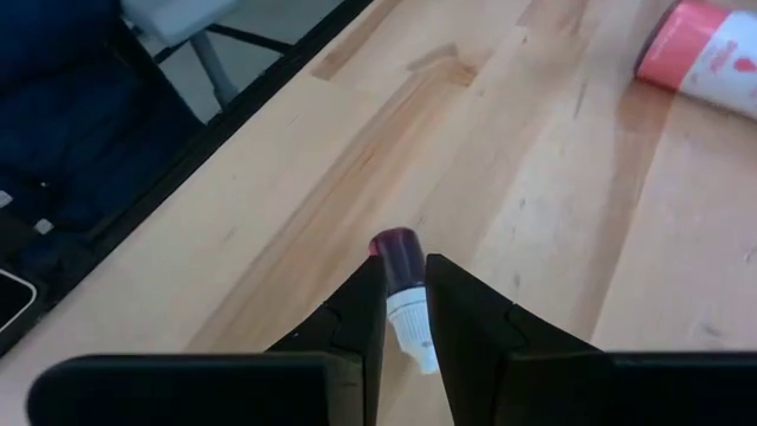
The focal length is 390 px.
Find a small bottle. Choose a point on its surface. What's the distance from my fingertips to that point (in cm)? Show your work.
Where the fingertips would meet: pixel (413, 276), depth: about 10.9 cm
Small bottle: pixel (400, 256), depth: about 13.3 cm
Ahead = object depth - fingertip depth = 13.3 - 10.9 = 2.4 cm
Right of the fingertips: about -0.2 cm
Down from the fingertips: about -0.3 cm
Straight-line distance = sqrt(ahead^2 + right^2 + down^2) = sqrt(2.4^2 + (-0.2)^2 + (-0.3)^2) = 2.4 cm
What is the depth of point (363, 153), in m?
0.186
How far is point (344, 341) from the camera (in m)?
0.061
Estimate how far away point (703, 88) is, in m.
0.164
